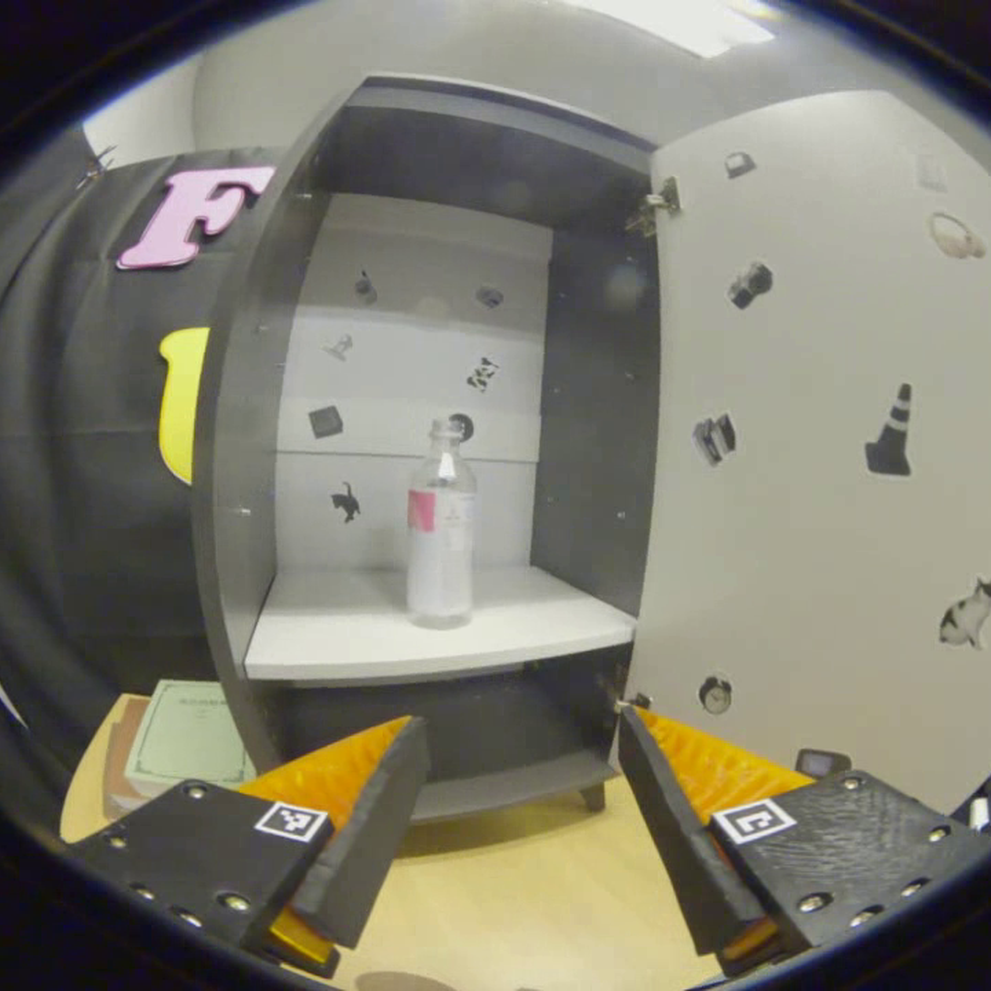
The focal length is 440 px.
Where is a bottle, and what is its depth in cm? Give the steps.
Pixel: (443, 483)
Edge pixels: (407, 523), (475, 524)
Apparent span = sqrt((475 - 407)^2 + (524 - 523)^2) = 68 px
Physical span ≈ 6.2 cm
Distance from the camera = focal length * physical span / apparent span = 440 * 6.2 / 68 = 40.1 cm
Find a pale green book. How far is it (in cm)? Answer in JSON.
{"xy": [211, 748], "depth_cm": 36.7}
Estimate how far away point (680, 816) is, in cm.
7.5
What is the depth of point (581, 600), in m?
0.501
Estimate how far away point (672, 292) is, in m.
0.377
